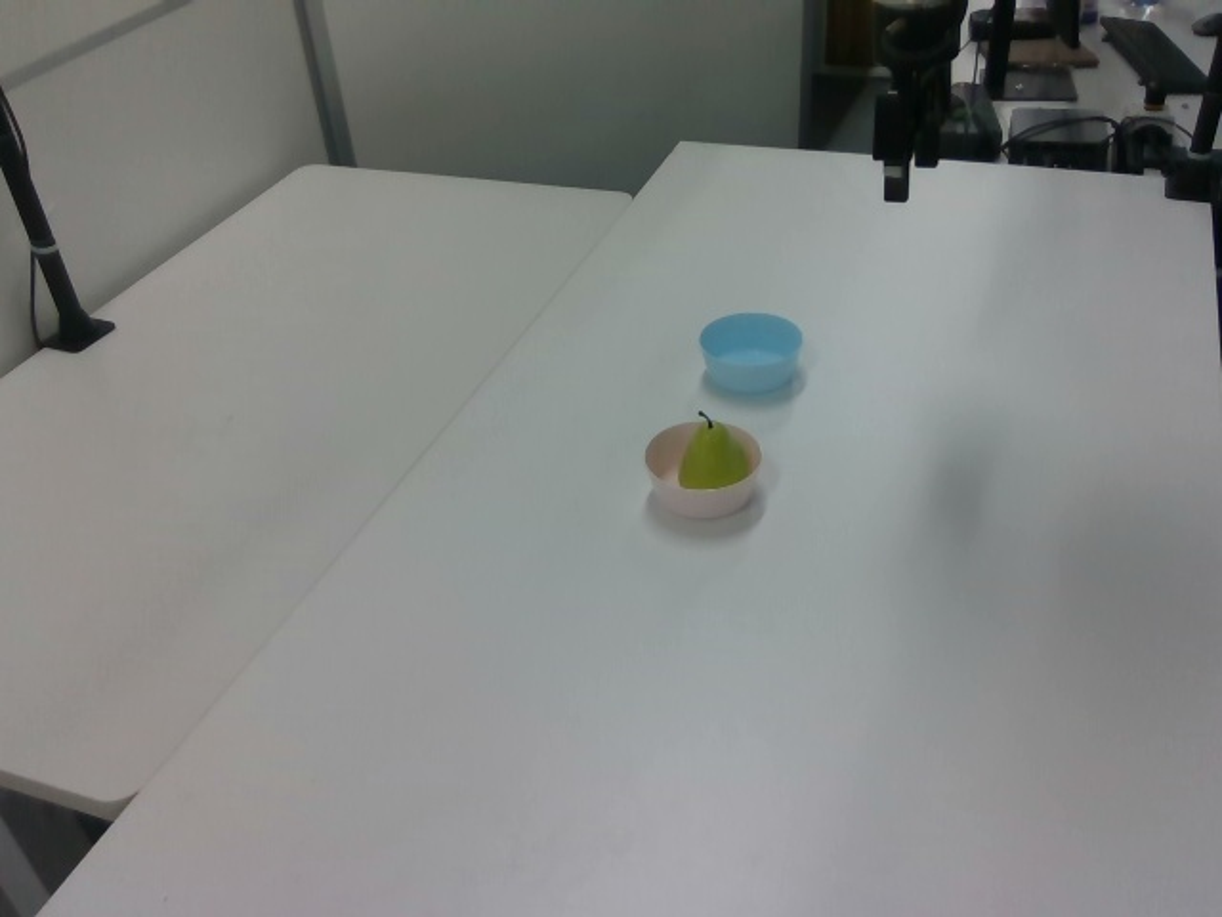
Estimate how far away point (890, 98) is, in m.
1.00
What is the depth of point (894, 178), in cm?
104.4
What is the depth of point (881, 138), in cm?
101.8
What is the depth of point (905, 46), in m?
1.00
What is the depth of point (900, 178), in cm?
104.1
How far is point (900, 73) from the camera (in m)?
1.01
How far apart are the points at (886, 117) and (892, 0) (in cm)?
9.4
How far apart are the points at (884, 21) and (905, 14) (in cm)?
2.7
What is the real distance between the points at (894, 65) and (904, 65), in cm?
0.9
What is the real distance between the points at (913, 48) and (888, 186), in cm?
11.8
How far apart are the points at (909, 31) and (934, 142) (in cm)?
14.6
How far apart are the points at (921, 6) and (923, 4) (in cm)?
0.2
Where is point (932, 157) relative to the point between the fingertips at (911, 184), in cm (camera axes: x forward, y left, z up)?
2.2, -2.6, 3.1
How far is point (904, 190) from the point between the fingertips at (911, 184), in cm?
5.1
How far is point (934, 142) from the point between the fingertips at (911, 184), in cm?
5.2
